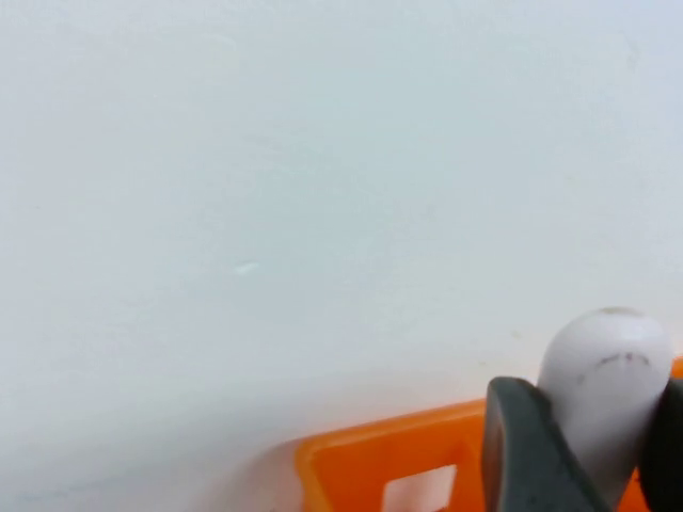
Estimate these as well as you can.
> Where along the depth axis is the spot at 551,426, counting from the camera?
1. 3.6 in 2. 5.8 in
1
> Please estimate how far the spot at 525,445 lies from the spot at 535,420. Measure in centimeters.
0.8 cm.
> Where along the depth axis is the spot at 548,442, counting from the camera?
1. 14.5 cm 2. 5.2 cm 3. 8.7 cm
3
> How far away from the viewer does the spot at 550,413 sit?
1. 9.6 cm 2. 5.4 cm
1
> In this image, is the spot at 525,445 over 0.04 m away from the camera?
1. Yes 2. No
1
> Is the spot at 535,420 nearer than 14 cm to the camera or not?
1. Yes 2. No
1
